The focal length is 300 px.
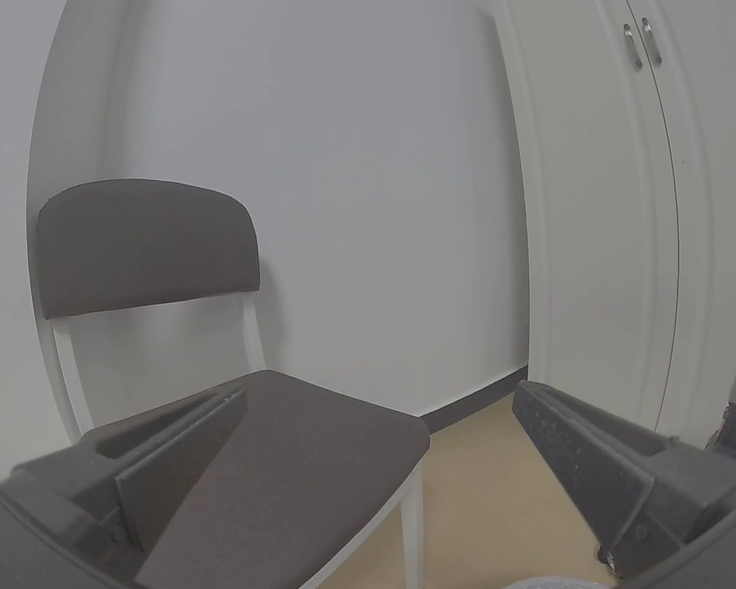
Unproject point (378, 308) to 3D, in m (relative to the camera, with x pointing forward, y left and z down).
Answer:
(0.830, -0.029, 0.038)

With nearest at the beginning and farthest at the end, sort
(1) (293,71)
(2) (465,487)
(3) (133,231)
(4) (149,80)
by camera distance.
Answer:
(3) (133,231) → (4) (149,80) → (1) (293,71) → (2) (465,487)

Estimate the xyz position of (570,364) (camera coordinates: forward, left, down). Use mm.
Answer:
(700, -536, 207)

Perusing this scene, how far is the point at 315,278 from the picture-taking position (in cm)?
74.3

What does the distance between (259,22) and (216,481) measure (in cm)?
95.6

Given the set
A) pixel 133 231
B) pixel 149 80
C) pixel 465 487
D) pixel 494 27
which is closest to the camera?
pixel 133 231

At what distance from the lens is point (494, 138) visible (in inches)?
36.54

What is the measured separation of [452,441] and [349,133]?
1.002 meters

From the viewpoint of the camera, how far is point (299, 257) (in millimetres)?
717

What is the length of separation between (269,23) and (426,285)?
0.877 metres

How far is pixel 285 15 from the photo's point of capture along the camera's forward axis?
1.872 feet

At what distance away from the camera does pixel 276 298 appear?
710mm

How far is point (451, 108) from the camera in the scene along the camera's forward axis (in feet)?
2.734

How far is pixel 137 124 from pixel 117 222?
0.339 metres

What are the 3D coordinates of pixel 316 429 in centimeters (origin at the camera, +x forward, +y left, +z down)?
(37.9, 6.7, 17.9)

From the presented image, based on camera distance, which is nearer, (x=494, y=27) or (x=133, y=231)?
(x=133, y=231)

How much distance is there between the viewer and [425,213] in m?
0.848

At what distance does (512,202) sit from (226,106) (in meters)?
0.995

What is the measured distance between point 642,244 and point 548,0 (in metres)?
0.675

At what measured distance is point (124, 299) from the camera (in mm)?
377

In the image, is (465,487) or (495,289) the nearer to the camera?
(465,487)

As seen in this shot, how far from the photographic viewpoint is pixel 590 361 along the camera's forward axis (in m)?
0.644
